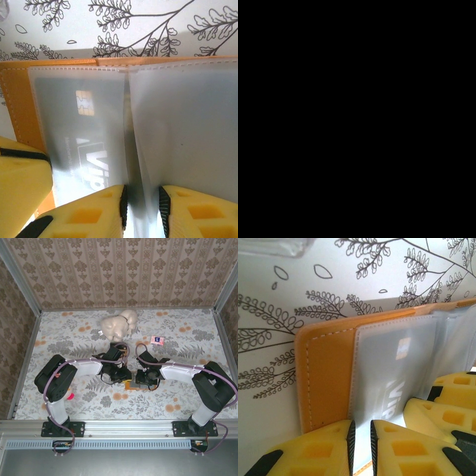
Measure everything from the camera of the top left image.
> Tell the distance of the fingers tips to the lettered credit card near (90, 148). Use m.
0.034
